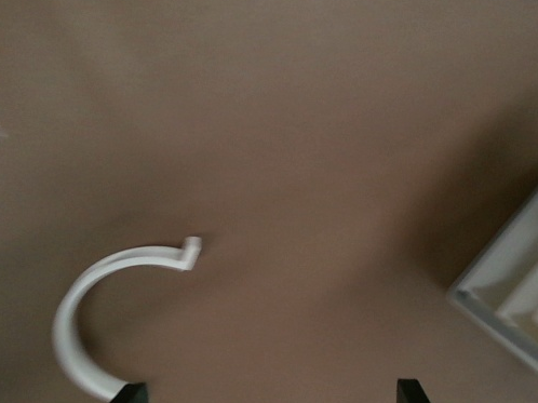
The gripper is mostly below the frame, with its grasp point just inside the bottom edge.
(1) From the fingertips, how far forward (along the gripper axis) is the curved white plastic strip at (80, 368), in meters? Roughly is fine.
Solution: Something like 0.22 m.
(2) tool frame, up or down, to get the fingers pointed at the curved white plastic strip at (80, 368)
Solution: For pointing at the curved white plastic strip at (80, 368), the required vertical shift in the gripper's own frame is down.
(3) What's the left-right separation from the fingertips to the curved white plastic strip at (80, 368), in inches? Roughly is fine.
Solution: For the curved white plastic strip at (80, 368): 8 in to the left.
